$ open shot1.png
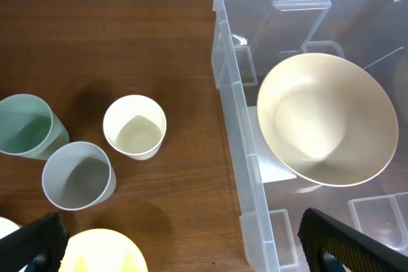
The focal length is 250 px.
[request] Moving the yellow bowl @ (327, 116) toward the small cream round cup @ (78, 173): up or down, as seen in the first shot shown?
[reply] down
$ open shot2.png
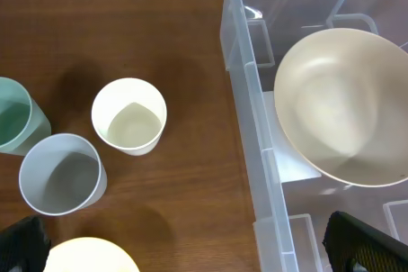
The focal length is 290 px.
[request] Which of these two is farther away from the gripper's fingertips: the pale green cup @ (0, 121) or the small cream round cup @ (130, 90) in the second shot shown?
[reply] the pale green cup
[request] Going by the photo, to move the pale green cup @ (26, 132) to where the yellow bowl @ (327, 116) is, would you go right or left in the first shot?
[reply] right
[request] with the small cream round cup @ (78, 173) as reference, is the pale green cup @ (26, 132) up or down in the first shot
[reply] up
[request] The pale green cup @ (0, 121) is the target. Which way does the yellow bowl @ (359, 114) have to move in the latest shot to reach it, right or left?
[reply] left
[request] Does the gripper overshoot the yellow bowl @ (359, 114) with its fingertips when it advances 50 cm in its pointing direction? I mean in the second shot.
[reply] yes
